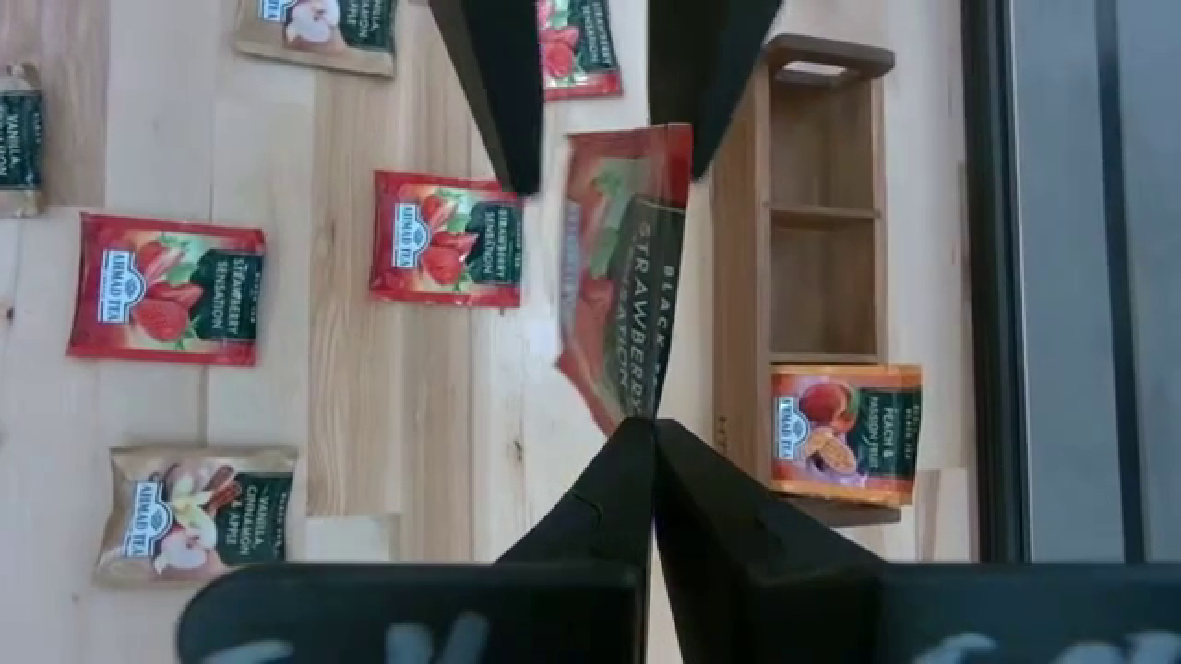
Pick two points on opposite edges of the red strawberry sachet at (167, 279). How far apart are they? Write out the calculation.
True size ≈ 6.4 cm
Edges: (161, 361), (172, 223)
Size in pixels = √((172 - 161)² + (361 - 223)²) = 138 px
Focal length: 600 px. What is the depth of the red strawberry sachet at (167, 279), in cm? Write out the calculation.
Distance = focal length × true size / size in pixels = 600 × 6.4 / 138 = 27.8 cm
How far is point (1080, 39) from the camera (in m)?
1.585
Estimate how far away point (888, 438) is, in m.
0.289
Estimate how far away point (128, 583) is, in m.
0.261
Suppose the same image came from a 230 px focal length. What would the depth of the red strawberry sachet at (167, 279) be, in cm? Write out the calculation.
Distance = focal length × true size / size in pixels = 230 × 6.4 / 138 = 10.7 cm
